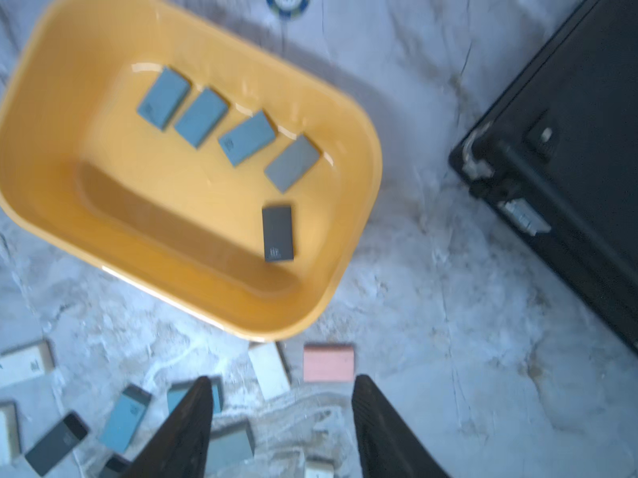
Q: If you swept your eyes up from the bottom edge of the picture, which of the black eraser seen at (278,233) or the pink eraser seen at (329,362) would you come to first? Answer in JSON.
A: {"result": "the pink eraser"}
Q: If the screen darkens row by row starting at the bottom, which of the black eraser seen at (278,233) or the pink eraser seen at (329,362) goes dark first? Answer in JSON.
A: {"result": "the pink eraser"}
